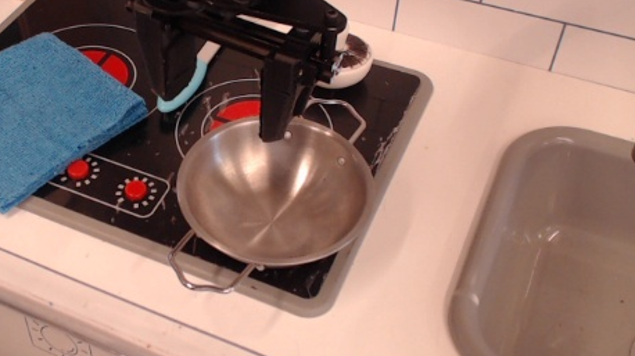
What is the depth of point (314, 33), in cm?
33.6
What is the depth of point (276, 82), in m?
0.341
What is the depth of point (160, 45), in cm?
36.4
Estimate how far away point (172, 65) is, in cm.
37.9
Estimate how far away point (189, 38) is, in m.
0.384
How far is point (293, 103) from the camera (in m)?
0.346
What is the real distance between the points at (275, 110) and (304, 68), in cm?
2.4
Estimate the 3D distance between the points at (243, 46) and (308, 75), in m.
0.031
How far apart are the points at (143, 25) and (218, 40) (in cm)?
3.3
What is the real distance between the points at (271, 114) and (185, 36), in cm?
5.7
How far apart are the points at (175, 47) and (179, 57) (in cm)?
0.8
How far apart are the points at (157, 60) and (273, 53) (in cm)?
6.0
